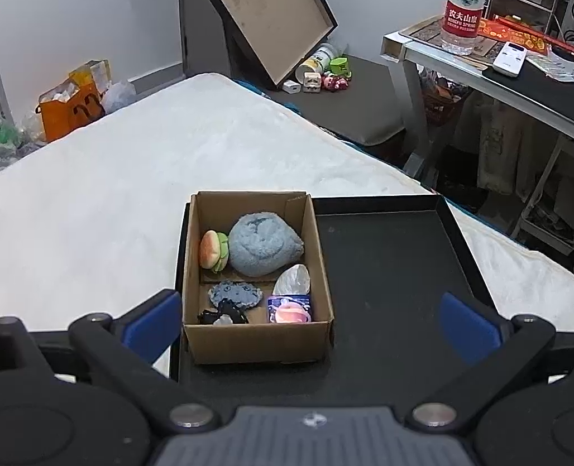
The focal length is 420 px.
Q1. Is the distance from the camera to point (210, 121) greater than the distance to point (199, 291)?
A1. Yes.

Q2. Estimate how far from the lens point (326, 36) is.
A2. 111.3 cm.

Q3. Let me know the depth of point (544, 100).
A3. 50.7 cm.

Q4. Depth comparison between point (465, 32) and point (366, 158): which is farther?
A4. Point (366, 158).

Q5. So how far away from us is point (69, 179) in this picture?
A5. 70.2 cm.

